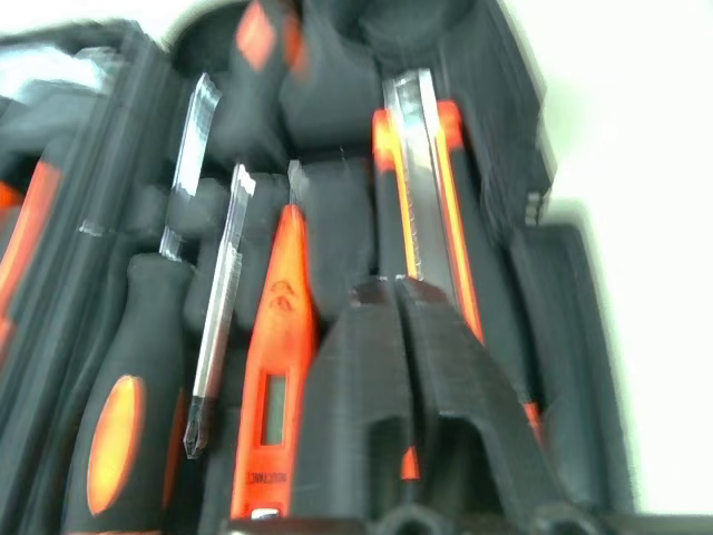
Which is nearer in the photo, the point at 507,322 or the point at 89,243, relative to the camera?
the point at 507,322

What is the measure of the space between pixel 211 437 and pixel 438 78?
0.136 m

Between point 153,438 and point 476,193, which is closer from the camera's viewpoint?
point 153,438

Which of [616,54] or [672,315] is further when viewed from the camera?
[616,54]

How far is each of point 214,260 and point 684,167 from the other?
0.516 ft

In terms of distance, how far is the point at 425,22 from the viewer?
0.177 m

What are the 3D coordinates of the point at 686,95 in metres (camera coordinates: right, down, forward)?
(0.123, -0.065, 0.163)

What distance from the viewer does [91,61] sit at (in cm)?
19.7

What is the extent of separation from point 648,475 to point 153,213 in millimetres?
160

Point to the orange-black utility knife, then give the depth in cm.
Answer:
(418, 167), 13.7 cm

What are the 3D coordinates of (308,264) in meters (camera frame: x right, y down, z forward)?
(-0.014, -0.002, 0.124)

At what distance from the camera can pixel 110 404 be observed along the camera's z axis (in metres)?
0.109

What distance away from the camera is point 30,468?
4.16 inches

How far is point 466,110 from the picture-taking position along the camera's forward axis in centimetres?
14.4

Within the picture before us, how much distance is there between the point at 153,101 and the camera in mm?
171

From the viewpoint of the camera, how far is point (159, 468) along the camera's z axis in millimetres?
107

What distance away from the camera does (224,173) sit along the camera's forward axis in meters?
0.151

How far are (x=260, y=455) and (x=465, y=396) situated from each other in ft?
0.197
